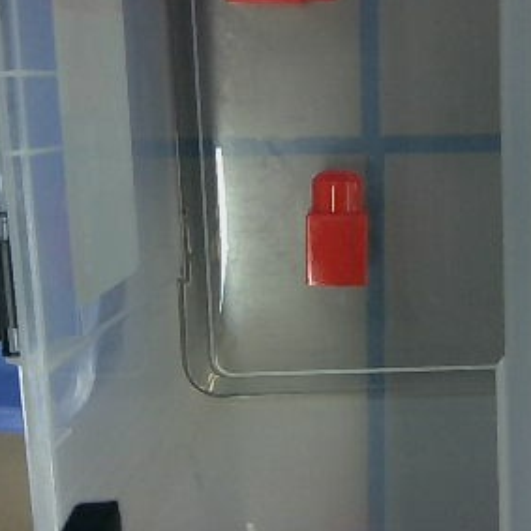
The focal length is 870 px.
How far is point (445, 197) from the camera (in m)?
0.470
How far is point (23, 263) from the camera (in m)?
0.308
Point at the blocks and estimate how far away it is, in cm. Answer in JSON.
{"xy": [336, 227], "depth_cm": 43.5}
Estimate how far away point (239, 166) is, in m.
0.470
